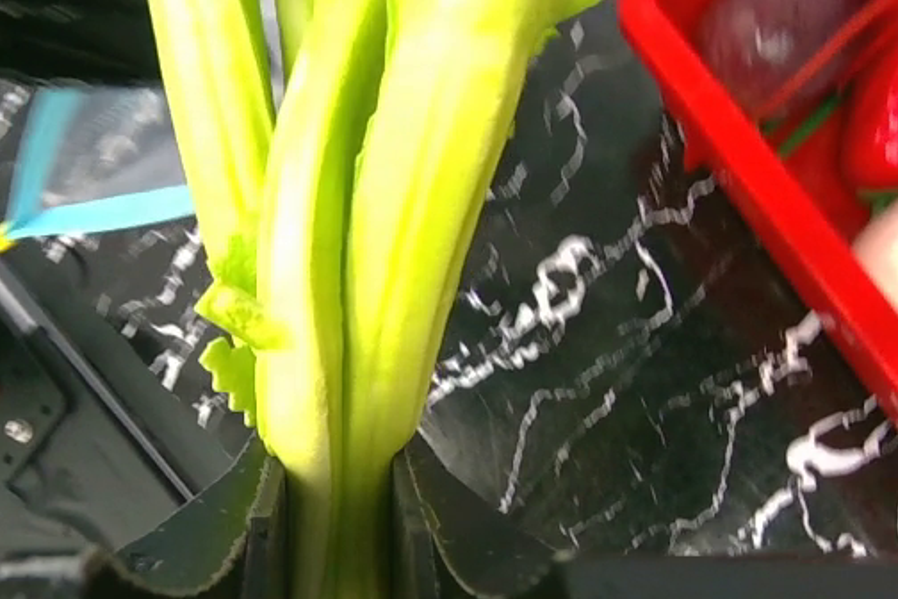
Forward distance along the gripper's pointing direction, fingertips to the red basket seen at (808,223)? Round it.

About 4in along the axis.

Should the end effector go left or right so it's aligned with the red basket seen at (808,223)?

Easy: right.

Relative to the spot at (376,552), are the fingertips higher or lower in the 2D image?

The fingertips are higher in the 2D image.

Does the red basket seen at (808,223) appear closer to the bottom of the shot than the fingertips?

No.

